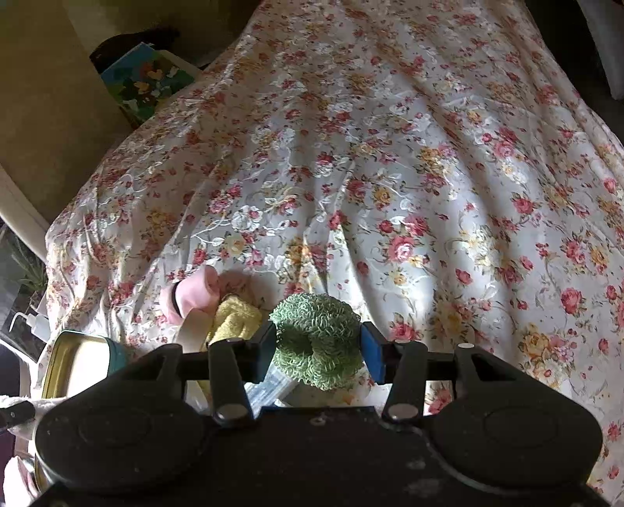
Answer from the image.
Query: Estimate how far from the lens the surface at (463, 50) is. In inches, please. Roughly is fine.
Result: 15 in
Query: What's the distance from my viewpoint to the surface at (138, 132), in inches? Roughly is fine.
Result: 18 in
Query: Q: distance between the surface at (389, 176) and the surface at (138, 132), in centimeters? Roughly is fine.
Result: 50 cm
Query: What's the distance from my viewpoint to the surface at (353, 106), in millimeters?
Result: 417 mm
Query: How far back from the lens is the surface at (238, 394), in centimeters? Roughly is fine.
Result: 6 cm
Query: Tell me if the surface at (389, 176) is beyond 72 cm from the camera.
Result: nope
